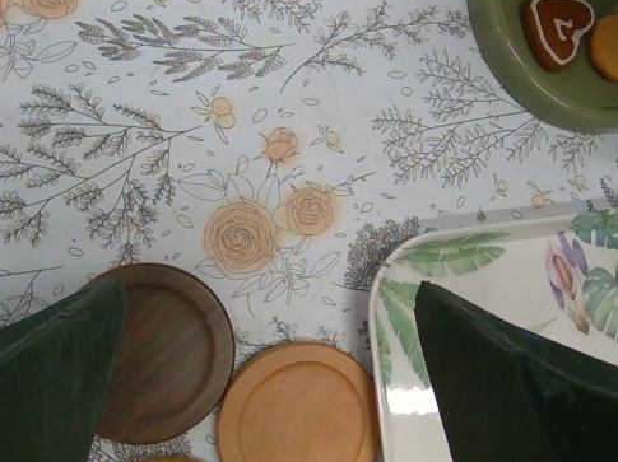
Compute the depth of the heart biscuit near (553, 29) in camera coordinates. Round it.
~31cm.
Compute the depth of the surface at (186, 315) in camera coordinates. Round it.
~25cm.
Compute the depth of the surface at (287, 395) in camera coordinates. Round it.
~26cm.
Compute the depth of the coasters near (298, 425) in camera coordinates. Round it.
~26cm.
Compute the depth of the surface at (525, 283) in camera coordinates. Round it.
~30cm.
